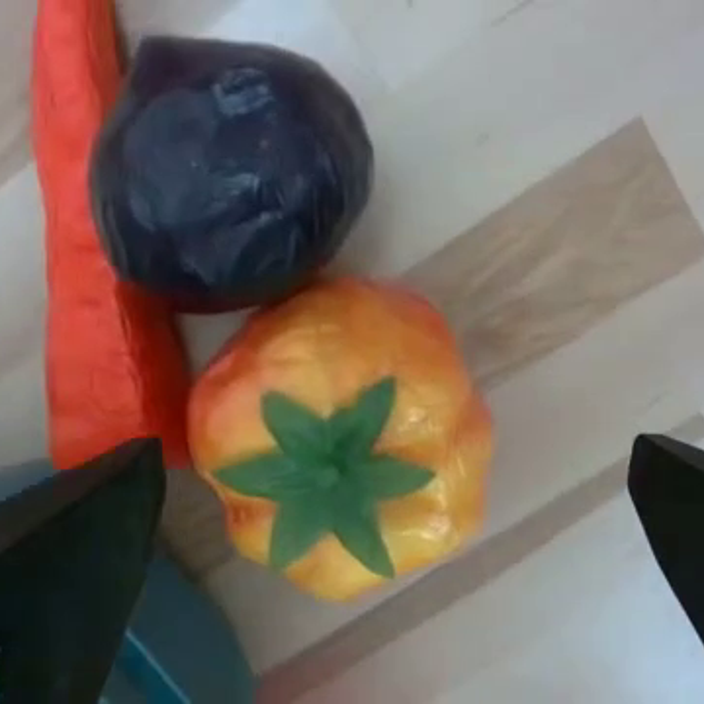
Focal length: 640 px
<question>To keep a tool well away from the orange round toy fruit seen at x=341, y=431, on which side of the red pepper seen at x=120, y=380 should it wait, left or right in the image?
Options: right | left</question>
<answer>left</answer>
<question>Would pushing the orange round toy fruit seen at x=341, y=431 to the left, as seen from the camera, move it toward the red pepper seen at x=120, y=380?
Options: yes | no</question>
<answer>yes</answer>
